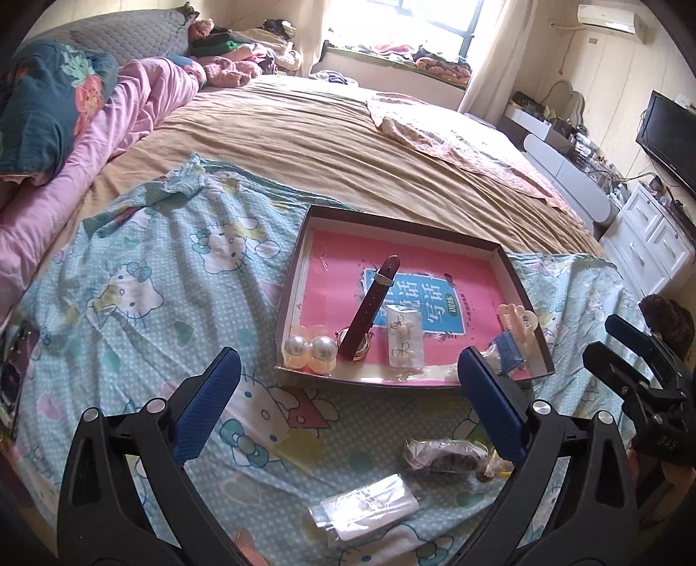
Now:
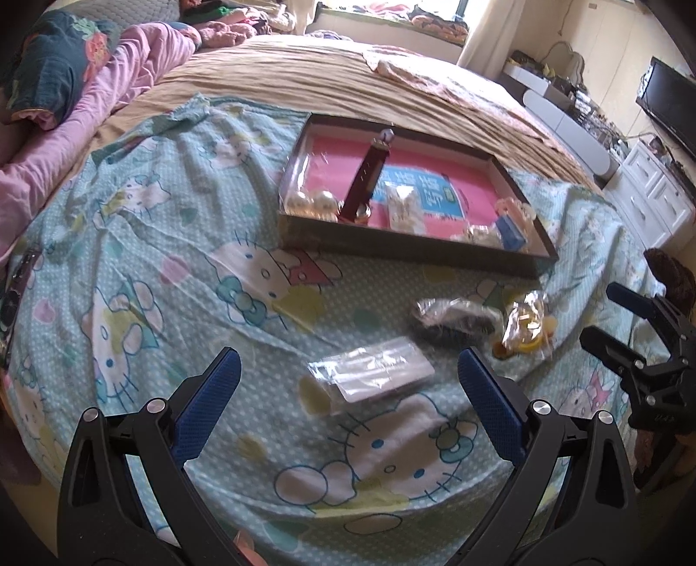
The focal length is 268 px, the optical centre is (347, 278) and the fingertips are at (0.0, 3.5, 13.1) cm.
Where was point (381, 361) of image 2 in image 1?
[373, 499]
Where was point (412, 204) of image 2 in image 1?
[412, 329]
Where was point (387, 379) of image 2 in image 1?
[378, 516]
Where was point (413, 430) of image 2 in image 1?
[396, 551]
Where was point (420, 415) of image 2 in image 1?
[403, 540]
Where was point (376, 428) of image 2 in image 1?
[365, 550]
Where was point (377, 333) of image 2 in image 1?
[370, 473]
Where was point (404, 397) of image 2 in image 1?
[390, 528]
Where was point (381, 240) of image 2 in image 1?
[378, 388]
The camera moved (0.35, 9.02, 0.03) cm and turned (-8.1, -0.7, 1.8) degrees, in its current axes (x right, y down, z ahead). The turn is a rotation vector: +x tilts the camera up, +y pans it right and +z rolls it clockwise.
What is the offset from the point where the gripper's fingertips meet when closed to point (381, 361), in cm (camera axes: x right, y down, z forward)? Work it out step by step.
Match in image 1: (373, 499)
Lens distortion: too large to triangulate
Estimated depth: about 16.6 cm
Right of the camera: about 2.2 cm
Down from the camera: about 5.4 cm
From the fingertips = (right, down, depth) - fingertips = (2.2, 5.4, 16.6) - (0.0, 3.5, 13.1) = (2.2, 1.9, 3.5) cm
Would the fingertips close on that exact spot? no
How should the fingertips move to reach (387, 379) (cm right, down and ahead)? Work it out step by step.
Match in image 1: (378, 516)
Lens distortion: too large to triangulate
Estimated depth: about 15.6 cm
Right of the camera: about 2.5 cm
Down from the camera: about 6.2 cm
From the fingertips = (right, down, depth) - fingertips = (2.5, 6.2, 15.6) - (0.0, 3.5, 13.1) = (2.5, 2.7, 2.5) cm
Would the fingertips close on that exact spot? no
